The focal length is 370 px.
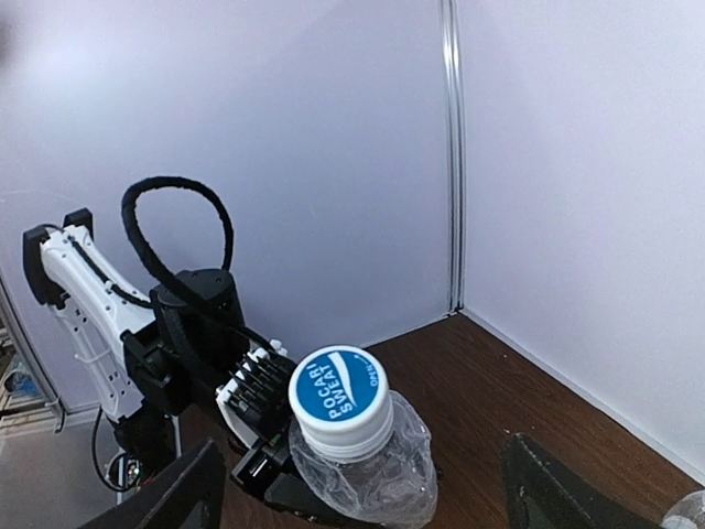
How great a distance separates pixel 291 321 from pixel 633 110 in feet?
2.472

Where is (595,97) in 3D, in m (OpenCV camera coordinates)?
(0.378, -0.263, 0.472)

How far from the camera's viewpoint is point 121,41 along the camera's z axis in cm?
46.9

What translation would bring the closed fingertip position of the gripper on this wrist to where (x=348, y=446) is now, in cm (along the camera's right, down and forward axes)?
(-0.4, -0.1, 0.7)

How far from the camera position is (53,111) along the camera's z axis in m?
0.454

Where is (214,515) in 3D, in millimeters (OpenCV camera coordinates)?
(-39, 69, 81)

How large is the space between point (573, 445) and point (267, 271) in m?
0.651

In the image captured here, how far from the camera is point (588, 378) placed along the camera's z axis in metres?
0.610

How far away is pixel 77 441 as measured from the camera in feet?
1.784

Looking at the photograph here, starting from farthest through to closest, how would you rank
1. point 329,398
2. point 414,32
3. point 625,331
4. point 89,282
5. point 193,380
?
point 414,32
point 625,331
point 89,282
point 193,380
point 329,398

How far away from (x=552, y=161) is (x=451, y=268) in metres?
0.410

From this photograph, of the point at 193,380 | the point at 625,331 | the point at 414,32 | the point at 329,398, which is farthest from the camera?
the point at 414,32

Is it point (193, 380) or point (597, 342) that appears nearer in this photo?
point (193, 380)

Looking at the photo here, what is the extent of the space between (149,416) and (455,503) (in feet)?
1.537

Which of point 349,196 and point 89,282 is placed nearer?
point 89,282

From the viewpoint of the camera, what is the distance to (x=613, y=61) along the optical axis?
419 mm

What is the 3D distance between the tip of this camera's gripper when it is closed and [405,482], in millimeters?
50

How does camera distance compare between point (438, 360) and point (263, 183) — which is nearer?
point (263, 183)

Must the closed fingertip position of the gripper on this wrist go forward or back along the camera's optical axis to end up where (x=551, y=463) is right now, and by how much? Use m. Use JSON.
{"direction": "back", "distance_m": 0.021}

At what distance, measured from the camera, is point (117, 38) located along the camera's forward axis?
1.517 ft

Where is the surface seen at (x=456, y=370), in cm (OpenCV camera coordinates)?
(20.0, 21.9, 71.9)

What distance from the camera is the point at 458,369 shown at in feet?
2.373

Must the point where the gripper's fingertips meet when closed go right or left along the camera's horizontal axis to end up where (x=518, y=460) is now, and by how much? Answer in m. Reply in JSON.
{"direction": "right", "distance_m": 0.040}

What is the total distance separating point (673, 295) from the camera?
0.424m

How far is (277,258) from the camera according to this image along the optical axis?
0.731 m

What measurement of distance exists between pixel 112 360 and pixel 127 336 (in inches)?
8.36

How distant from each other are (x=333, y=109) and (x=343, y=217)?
8.65 inches
